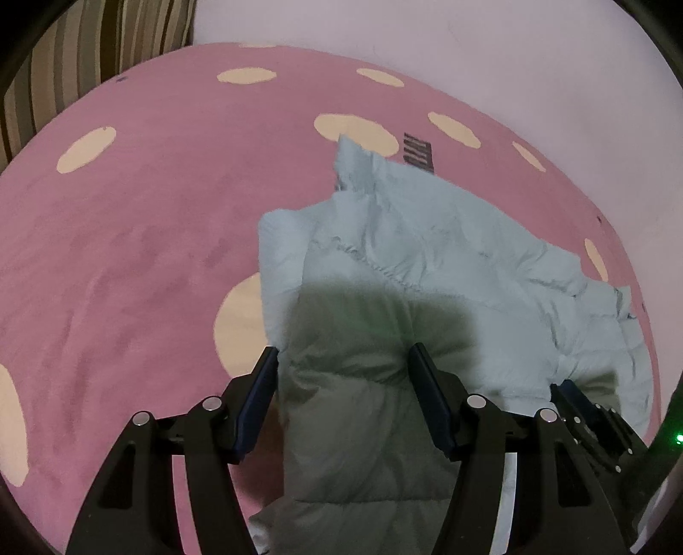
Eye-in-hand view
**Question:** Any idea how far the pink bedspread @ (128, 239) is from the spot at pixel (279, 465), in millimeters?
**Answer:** approx. 176 mm

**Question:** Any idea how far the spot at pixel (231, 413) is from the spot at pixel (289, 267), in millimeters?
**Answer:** approx. 92 mm

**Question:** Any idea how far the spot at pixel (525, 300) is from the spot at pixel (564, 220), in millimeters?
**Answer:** approx. 342 mm

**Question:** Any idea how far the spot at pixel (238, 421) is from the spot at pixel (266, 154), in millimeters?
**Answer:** approx. 228 mm

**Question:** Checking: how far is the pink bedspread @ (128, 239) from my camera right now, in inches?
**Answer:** approx. 5.5 in

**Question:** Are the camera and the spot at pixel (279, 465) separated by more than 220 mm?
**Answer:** nope

